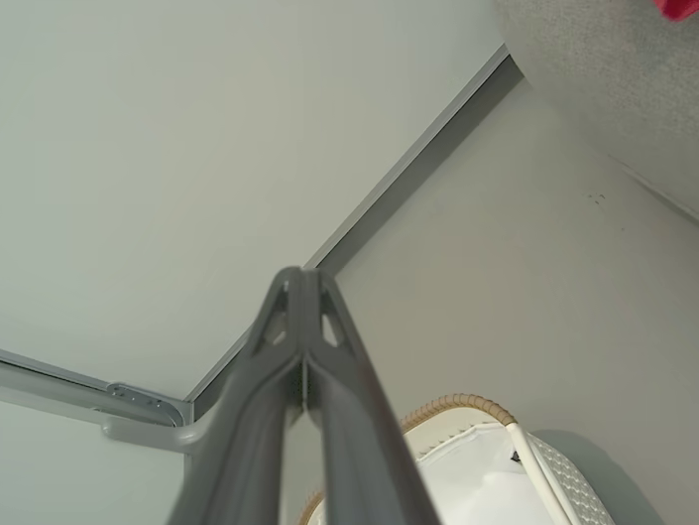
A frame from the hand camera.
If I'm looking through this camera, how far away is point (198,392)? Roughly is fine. 106 centimetres
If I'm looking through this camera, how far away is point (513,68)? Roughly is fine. 82 centimetres
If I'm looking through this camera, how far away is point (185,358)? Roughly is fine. 99 centimetres
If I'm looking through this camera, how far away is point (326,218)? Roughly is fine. 86 centimetres
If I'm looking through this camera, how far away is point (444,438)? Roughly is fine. 50 centimetres
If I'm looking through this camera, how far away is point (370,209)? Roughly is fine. 94 centimetres
